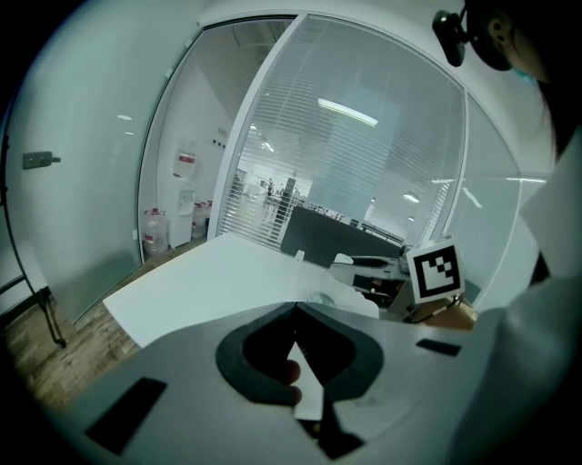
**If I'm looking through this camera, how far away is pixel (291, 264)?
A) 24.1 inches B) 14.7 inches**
A

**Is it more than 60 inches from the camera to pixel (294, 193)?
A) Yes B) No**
B

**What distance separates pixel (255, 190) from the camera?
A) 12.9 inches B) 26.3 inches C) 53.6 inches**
B

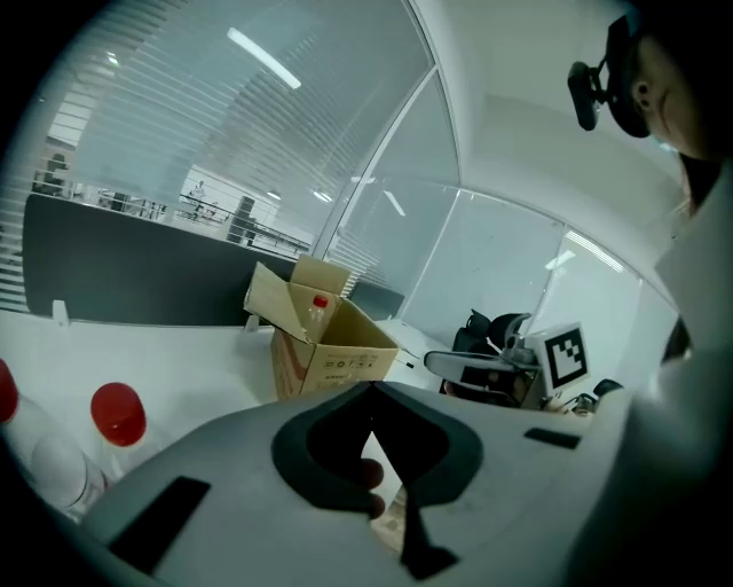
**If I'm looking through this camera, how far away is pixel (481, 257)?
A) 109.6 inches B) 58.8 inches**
B

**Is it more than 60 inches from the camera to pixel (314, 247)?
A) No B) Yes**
A

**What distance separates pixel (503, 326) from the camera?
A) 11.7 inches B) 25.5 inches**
B

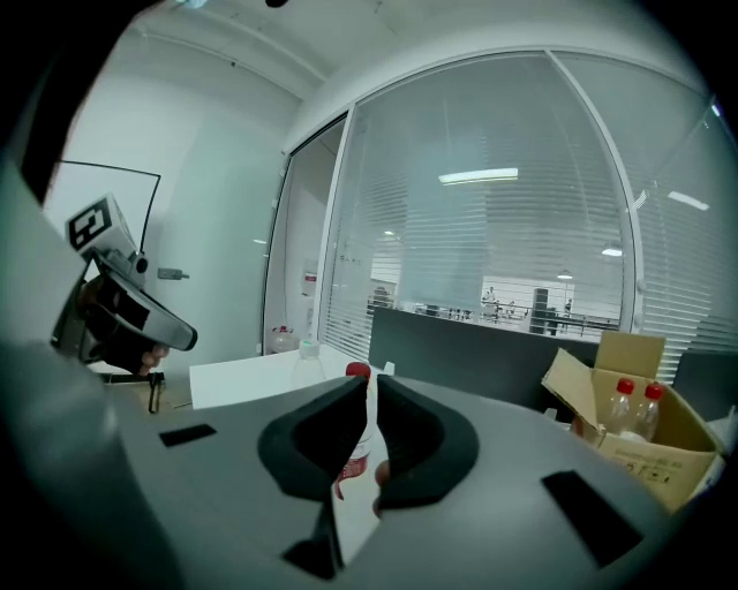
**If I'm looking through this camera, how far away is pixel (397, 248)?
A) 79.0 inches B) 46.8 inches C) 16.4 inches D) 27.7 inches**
D

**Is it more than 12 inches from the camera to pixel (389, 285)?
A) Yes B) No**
A

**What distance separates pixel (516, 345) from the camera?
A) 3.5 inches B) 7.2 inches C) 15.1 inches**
C

